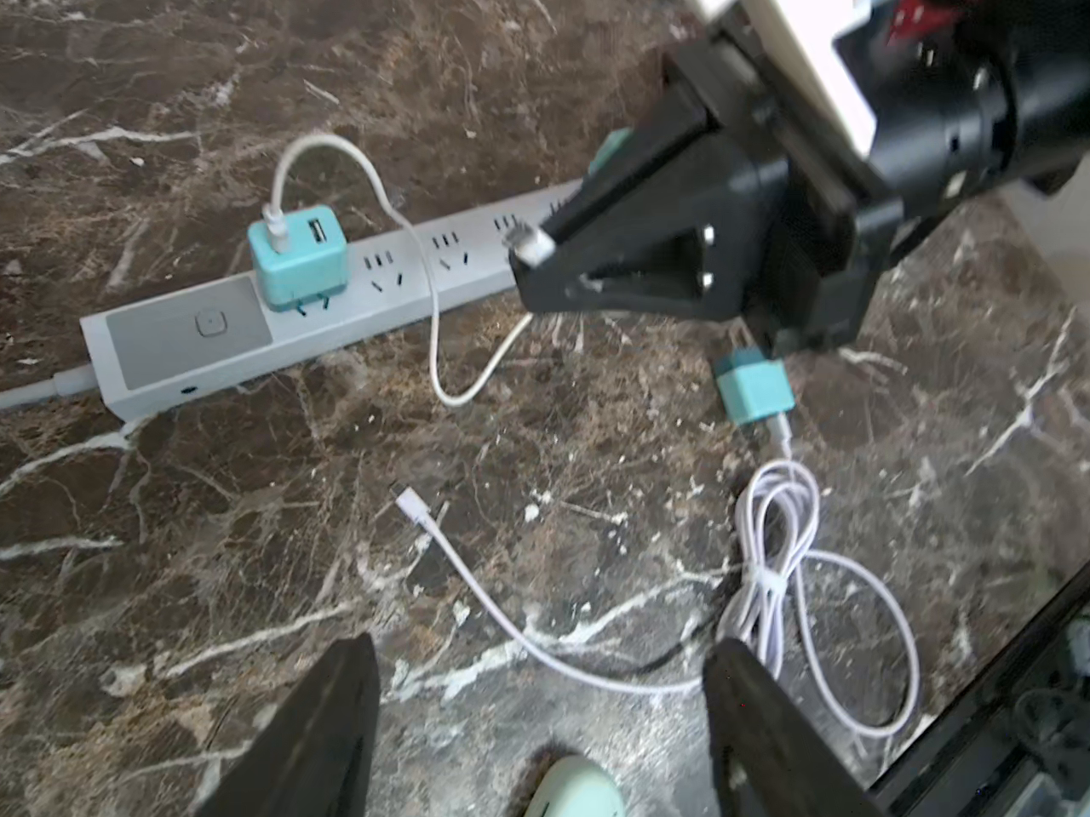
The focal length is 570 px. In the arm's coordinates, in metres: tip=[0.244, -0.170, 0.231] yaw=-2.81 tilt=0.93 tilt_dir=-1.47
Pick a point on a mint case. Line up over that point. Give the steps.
Mint case: pixel (570, 808)
Going straight down, the gripper lands at: (405, 636)
Offset right in the image ~ 0.079 m
Offset up in the image ~ -0.068 m
Image right, in the arm's axes = (cos(yaw), sin(yaw)) = (cos(-2.81), sin(-2.81)) = (-0.946, -0.326)
Image up, in the arm's axes = (-sin(yaw), cos(yaw)) = (0.326, -0.946)
Move = offset right * image right + offset up * image up = 0.079 * (-0.946, -0.326) + (-0.068) * (0.326, -0.946) = (-0.097, 0.039) m
Goal = tip + move = (0.244, -0.170) + (-0.097, 0.039) = (0.147, -0.131) m
Distance to move = sqrt((-0.097)**2 + 0.039**2) = 0.105 m
Lined up before moving (within 0.02 m)? 0.105 >= 0.02, so no
